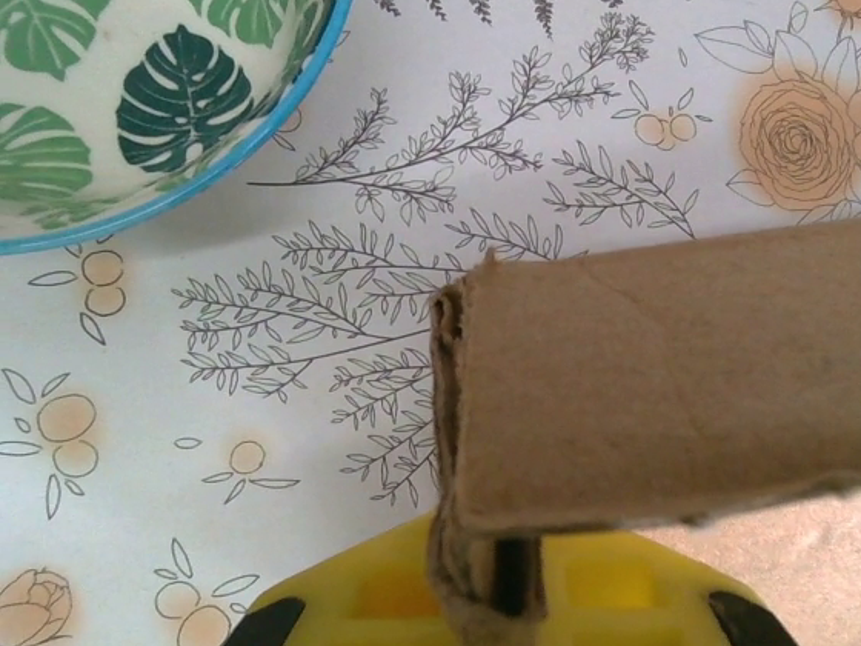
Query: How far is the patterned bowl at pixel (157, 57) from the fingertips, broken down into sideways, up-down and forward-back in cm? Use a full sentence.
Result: The fingertips will meet the patterned bowl after a gripper-frame move of 8.4 cm left, 6.4 cm up and 8.6 cm forward.
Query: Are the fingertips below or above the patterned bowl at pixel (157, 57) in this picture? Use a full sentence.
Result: The fingertips appear below the patterned bowl at pixel (157, 57) in the picture.
